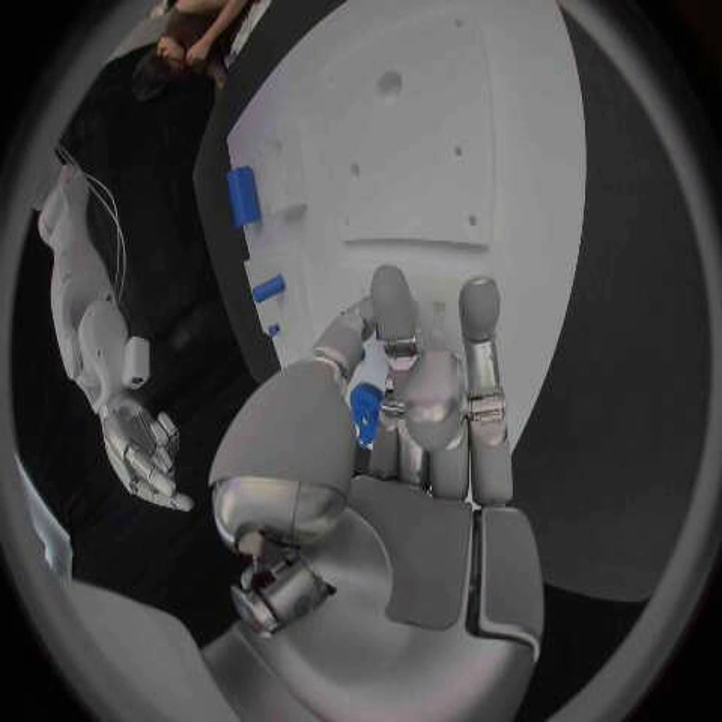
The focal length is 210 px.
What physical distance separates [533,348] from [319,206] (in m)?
0.17

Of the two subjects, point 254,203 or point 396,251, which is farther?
point 254,203

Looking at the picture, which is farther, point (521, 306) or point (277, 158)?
point (277, 158)

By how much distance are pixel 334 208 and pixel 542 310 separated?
14.3 centimetres

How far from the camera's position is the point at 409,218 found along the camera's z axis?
106 millimetres

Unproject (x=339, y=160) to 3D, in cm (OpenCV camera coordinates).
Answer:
(-1.7, -10.9, 11.3)

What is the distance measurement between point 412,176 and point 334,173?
59 mm

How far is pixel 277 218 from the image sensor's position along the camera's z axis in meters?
0.17

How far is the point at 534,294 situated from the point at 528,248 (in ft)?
0.06

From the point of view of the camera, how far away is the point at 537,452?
12.6cm

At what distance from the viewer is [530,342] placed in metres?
0.10

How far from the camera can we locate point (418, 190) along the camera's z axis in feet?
0.31

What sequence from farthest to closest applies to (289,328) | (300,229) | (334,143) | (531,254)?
(289,328) → (300,229) → (334,143) → (531,254)

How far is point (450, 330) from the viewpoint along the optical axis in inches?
4.74

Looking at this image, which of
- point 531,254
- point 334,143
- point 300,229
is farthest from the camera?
point 300,229

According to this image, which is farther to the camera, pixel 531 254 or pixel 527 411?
pixel 527 411

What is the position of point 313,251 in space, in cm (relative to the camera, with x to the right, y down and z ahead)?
(-4.3, -7.5, 16.3)

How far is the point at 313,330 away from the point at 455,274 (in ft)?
0.46

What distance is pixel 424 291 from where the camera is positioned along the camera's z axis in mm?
120

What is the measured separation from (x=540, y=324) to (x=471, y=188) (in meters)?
0.07

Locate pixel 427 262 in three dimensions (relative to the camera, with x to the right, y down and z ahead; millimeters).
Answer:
(37, -47, 113)

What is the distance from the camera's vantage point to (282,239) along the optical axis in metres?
0.18

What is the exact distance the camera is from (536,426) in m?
0.12
